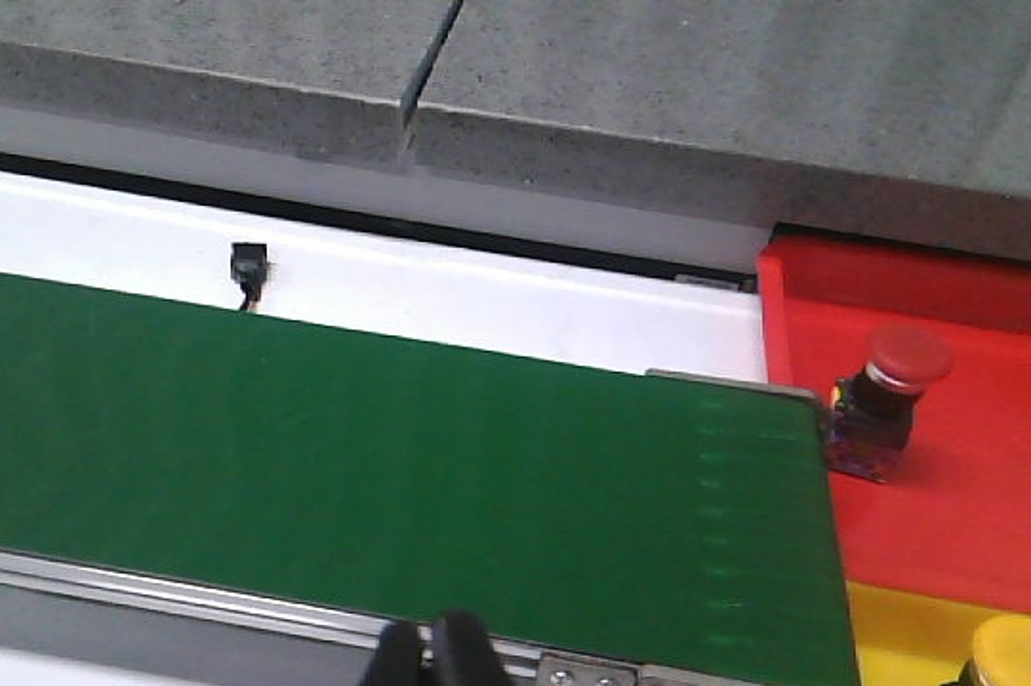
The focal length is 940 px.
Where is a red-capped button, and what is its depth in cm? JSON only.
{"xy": [909, 353], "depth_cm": 43.0}
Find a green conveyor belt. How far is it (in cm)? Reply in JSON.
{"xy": [612, 515], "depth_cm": 36.7}
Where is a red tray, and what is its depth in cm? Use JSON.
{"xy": [951, 532], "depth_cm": 45.7}
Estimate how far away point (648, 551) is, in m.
0.356
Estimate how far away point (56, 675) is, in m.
0.385
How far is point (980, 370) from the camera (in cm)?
54.1
